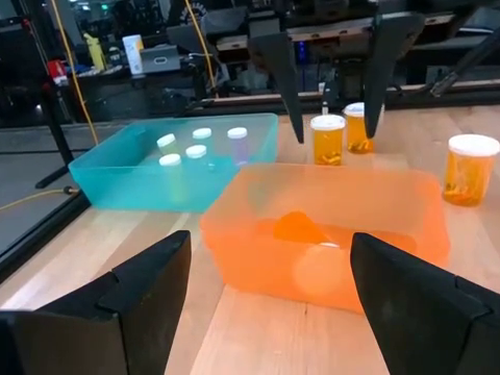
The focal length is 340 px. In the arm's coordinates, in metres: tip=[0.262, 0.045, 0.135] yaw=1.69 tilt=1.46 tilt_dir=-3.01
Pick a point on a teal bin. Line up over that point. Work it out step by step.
Teal bin: pixel (120, 176)
Going straight down, the gripper lands: below the image
Gap right in the image ≈ -0.176 m
Gap up in the image ≈ 0.299 m
Image right, in the arm's axes = (cos(yaw), sin(yaw)) = (cos(1.69), sin(1.69)) = (-0.119, 0.993)
Image up, in the arm's axes = (-sin(yaw), cos(yaw)) = (-0.993, -0.119)
Move = gap right × image right + gap up × image up = -0.176 × (-0.119, 0.993) + 0.299 × (-0.993, -0.119) = (-0.276, -0.210) m
New position = tip + move = (0.262, 0.045) + (-0.276, -0.210) = (-0.014, -0.165) m
Distance to move = √((-0.276)² + (-0.210)²) = 0.347 m
Already lined up (within 0.02 m)? 0.347 ≥ 0.02, so no
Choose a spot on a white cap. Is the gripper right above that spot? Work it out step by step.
White cap: pixel (470, 145)
Going straight down, the gripper lands: below the image
Gap right in the image ≈ 0.227 m
Gap up in the image ≈ 0.255 m
Image right, in the arm's axes = (cos(yaw), sin(yaw)) = (cos(1.69), sin(1.69)) = (-0.119, 0.993)
Image up, in the arm's axes = (-sin(yaw), cos(yaw)) = (-0.993, -0.119)
Move = gap right × image right + gap up × image up = 0.227 × (-0.119, 0.993) + 0.255 × (-0.993, -0.119) = (-0.280, 0.195) m
New position = tip + move = (0.262, 0.045) + (-0.280, 0.195) = (-0.018, 0.240) m
Distance to move = √((-0.280)² + 0.195²) = 0.341 m
Lined up (within 0.02 m)? 0.341 ≥ 0.02, so no
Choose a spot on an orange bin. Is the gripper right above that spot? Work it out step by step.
Orange bin: pixel (284, 218)
Going straight down, the gripper lands: below the image
Gap right in the image ≈ 0.022 m
Gap up in the image ≈ 0.232 m
Image right, in the arm's axes = (cos(yaw), sin(yaw)) = (cos(1.69), sin(1.69)) = (-0.119, 0.993)
Image up, in the arm's axes = (-sin(yaw), cos(yaw)) = (-0.993, -0.119)
Move = gap right × image right + gap up × image up = 0.022 × (-0.119, 0.993) + 0.232 × (-0.993, -0.119) = (-0.233, -0.006) m
New position = tip + move = (0.262, 0.045) + (-0.233, -0.006) = (0.029, 0.039) m
Distance to move = √((-0.233)² + (-0.006)²) = 0.233 m
Lined up (within 0.02 m)? 0.233 ≥ 0.02, so no
